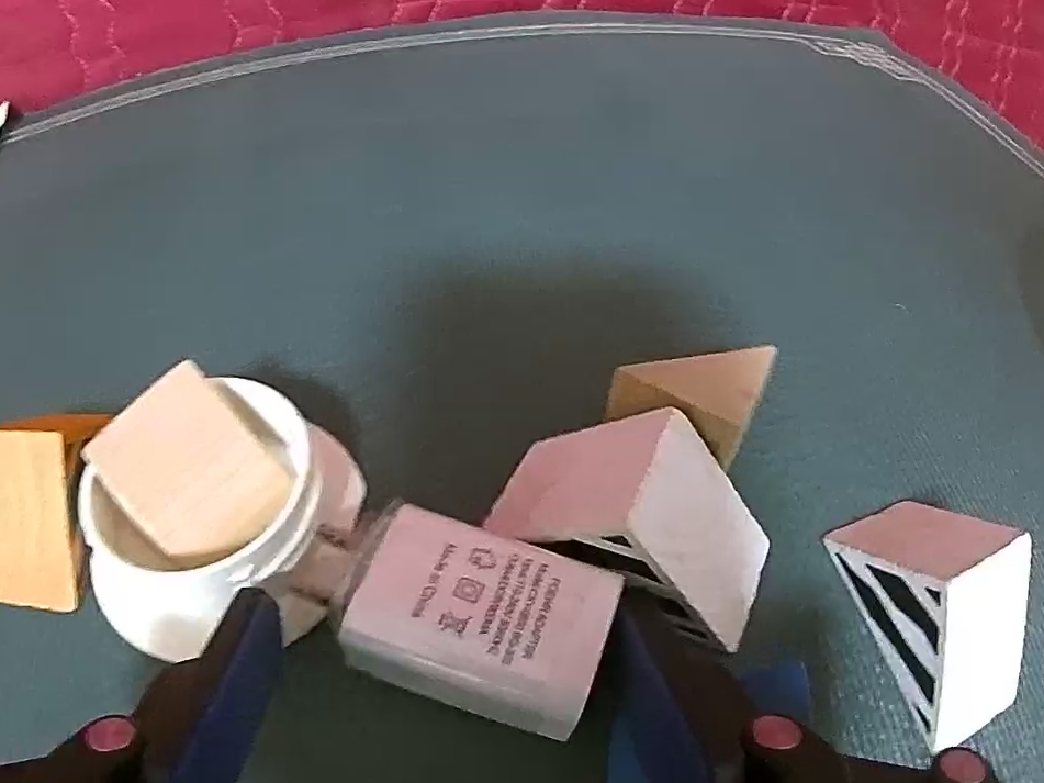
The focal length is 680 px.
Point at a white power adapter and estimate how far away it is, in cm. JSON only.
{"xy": [483, 618], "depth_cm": 10.7}
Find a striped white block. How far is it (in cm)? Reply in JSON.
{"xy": [939, 618], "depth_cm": 9.7}
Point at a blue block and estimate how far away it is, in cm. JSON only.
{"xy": [774, 684], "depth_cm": 9.8}
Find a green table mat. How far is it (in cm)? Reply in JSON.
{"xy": [445, 223], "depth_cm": 21.9}
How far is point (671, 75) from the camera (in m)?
0.306
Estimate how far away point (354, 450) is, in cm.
15.9
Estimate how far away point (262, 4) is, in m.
0.341
